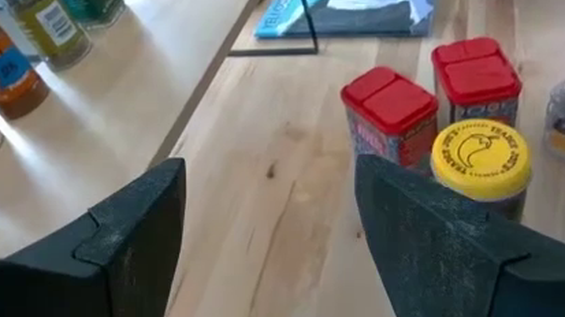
Input: To slide the yellow-lidded jar toward the centre of the photo, which side of it should I push, left or right?
Output: right
Input: If this photo were rotated 180 degrees, which side would the red-lidded spice box at [476, 78] be on, right or left?
Output: left
Input: With the camera turning leftward, would whatever is at the centre of the current view leave the shot later or earlier than the yellow-lidded jar?
Output: later
